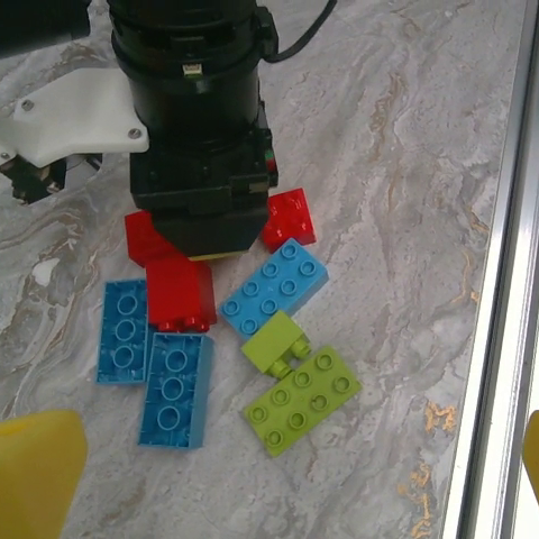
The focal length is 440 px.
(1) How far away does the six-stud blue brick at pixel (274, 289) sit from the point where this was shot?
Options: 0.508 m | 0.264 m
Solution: 0.264 m
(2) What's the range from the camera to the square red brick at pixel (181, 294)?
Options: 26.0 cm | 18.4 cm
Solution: 26.0 cm
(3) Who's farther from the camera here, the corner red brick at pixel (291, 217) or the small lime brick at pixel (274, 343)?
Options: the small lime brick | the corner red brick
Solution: the corner red brick
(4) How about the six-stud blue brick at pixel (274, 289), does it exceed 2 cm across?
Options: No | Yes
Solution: Yes
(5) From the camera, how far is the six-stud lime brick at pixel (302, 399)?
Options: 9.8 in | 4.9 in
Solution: 9.8 in
